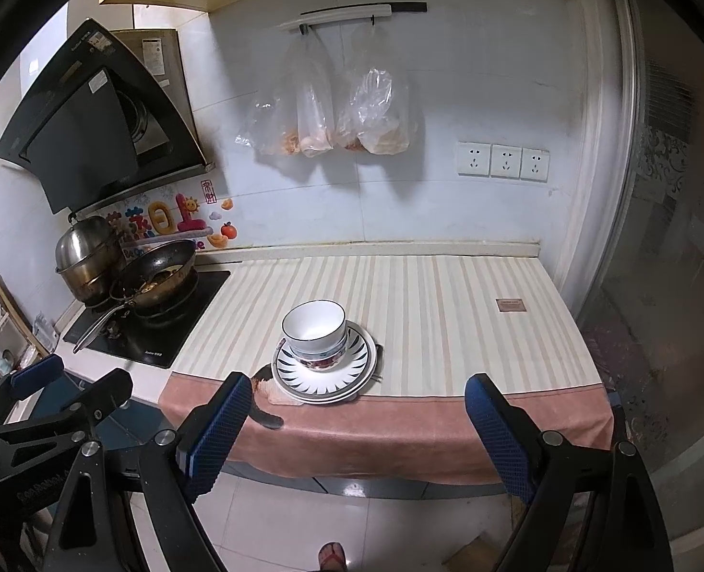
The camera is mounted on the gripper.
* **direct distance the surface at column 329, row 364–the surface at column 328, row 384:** 4.3 cm.
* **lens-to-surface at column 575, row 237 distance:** 64.7 cm.
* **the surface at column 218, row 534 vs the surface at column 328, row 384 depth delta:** 33.0 cm.
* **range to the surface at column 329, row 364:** 53.5 cm.
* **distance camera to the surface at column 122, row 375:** 12.7 cm.
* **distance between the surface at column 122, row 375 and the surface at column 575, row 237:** 93.6 cm.
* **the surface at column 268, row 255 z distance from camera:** 96.7 cm.
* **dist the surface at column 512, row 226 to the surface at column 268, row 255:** 79.2 cm.
